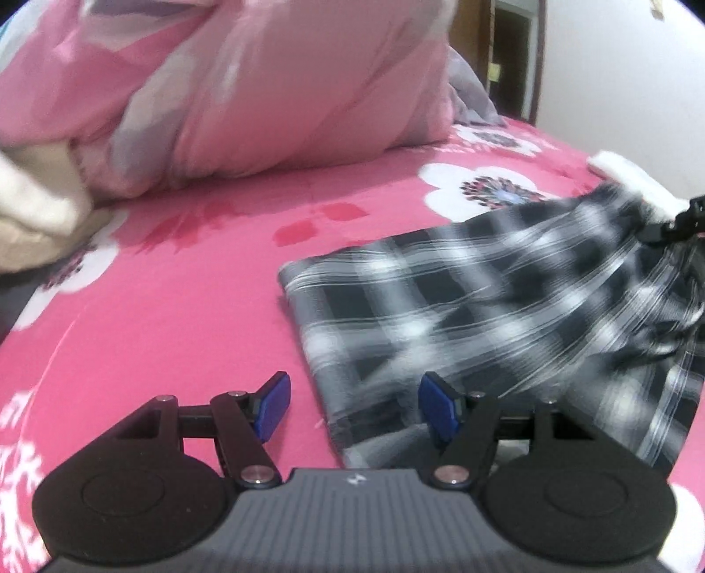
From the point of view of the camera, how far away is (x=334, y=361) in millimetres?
175

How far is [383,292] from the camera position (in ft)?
0.719

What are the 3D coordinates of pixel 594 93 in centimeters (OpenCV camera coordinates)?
(132.9, -114.8, 116.8)

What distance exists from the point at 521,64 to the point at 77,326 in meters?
3.742

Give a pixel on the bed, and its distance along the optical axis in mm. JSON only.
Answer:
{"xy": [185, 282], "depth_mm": 257}

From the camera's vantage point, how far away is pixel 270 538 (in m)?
0.043

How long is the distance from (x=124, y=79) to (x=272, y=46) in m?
0.181

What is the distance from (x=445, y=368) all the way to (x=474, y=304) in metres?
0.062

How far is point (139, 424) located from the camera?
75 mm

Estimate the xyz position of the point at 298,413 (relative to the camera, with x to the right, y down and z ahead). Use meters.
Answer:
(-0.029, 0.058, 0.162)

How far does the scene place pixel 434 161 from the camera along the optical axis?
18.99 inches

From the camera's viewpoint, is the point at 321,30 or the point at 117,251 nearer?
the point at 321,30

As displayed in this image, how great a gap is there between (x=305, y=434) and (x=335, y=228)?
0.217m

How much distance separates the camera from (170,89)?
24.9 centimetres

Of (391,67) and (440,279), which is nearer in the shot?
(440,279)

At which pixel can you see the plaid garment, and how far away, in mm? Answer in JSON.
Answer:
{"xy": [485, 318], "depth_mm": 202}

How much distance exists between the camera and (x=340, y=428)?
14.6 centimetres

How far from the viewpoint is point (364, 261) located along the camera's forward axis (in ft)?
0.792

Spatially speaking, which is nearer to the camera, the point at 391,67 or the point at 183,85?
the point at 183,85
